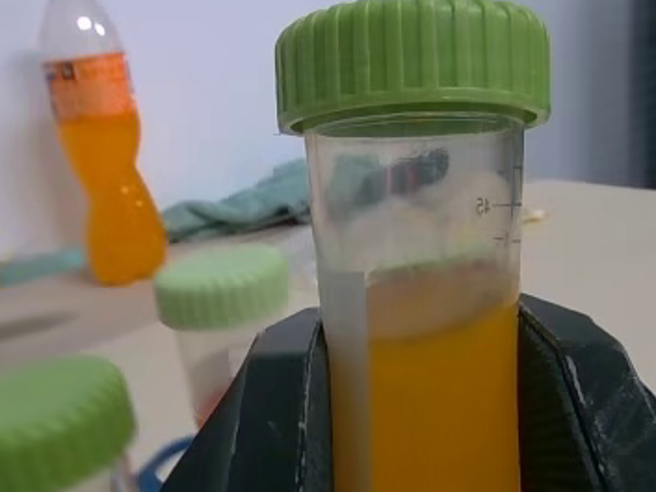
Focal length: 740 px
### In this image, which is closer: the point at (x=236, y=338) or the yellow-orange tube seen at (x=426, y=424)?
the yellow-orange tube seen at (x=426, y=424)

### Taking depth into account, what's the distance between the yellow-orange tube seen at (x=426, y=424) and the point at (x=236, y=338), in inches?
about 4.6in

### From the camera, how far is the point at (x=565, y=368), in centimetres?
about 7.4cm

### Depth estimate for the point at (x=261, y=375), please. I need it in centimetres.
about 7.8cm

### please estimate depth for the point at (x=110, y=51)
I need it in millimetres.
about 566mm

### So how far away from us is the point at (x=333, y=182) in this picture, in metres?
about 0.086m

